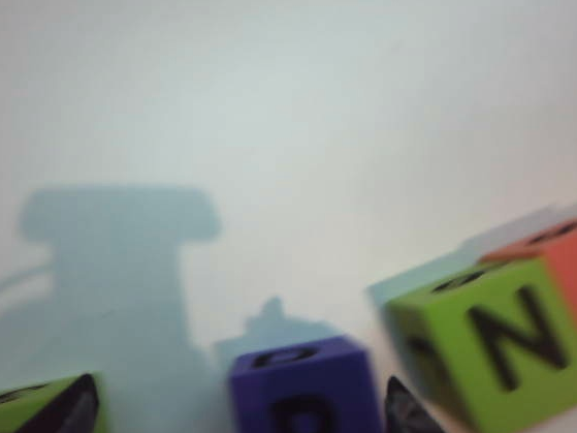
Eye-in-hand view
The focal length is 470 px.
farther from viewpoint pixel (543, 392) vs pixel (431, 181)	Pixel (431, 181).
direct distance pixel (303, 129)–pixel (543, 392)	6 inches.
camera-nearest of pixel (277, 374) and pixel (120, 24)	Pixel (277, 374).
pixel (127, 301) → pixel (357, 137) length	5 inches.
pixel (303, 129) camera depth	9 inches.
